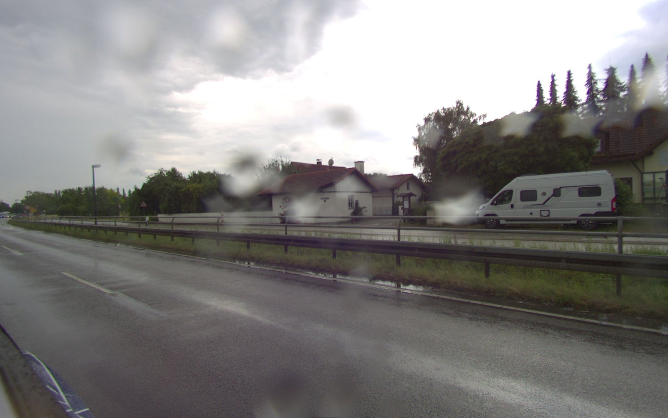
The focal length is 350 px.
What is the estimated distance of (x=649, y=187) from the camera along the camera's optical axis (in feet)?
78.0

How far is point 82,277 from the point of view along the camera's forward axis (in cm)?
821

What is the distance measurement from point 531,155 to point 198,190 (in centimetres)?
3132

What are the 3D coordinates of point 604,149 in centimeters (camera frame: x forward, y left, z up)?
(2566, -2038, 417)

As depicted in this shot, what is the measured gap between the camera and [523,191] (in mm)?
16948

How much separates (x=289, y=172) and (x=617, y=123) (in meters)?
29.5

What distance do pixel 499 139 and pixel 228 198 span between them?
82.3 feet

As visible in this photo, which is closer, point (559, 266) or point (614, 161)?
point (559, 266)

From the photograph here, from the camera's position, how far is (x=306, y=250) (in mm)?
11280

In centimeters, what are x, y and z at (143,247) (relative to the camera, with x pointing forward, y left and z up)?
(1589, 846, -178)

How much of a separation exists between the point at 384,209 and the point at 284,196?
1447 centimetres

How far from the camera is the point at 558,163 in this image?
19071 mm

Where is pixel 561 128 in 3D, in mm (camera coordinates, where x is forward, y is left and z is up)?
(18994, -12748, 4246)

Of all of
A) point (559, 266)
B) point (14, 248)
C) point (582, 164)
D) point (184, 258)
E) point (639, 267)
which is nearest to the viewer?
point (639, 267)

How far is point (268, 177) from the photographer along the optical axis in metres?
38.1

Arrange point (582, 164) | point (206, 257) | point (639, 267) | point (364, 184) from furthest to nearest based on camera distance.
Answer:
1. point (364, 184)
2. point (582, 164)
3. point (206, 257)
4. point (639, 267)

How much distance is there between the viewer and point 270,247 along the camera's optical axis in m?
12.5

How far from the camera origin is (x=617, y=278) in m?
5.92

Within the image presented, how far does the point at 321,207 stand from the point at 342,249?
20877 mm

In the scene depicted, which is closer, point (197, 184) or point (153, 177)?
point (197, 184)

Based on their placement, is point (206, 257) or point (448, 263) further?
point (206, 257)

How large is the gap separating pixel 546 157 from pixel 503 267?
14640 mm

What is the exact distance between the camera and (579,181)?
613 inches
